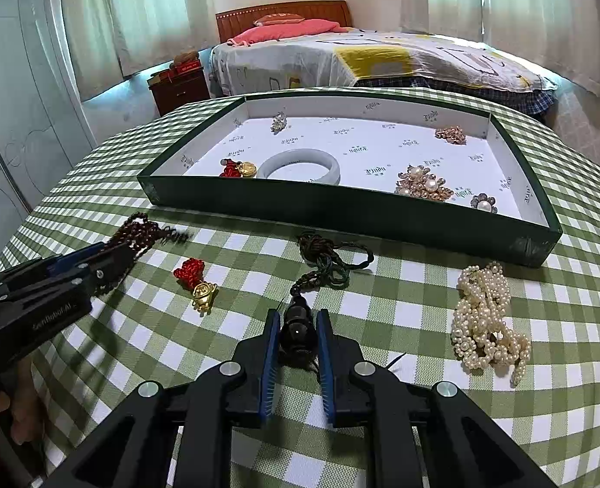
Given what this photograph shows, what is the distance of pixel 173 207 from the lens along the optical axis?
221 mm

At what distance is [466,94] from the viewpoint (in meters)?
0.641

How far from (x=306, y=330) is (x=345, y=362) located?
0.032 metres

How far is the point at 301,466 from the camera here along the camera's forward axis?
0.269 ft

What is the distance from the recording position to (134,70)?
1595 mm

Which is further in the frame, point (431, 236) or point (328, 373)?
point (431, 236)

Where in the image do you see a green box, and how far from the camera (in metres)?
(342,211), 0.158 metres

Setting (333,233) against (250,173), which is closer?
(333,233)

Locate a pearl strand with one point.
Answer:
(487, 319)

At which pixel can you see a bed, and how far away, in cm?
[363,59], 50.3 cm

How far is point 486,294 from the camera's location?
0.379 feet

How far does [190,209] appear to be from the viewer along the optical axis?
214 mm

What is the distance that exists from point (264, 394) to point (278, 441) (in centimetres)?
4.5

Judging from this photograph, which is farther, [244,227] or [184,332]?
[244,227]

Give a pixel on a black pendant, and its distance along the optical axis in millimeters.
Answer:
(297, 332), 111 millimeters

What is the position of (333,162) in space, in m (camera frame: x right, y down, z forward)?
(0.028, -0.068, 0.215)

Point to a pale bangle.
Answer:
(301,165)

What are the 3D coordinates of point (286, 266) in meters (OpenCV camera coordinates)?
(-0.008, 0.013, 0.158)

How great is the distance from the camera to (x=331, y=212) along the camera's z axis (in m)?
0.161

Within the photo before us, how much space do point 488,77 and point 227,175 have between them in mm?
1008

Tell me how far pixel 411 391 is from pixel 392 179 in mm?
172

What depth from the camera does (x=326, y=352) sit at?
0.087m

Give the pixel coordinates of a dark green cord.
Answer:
[329,258]
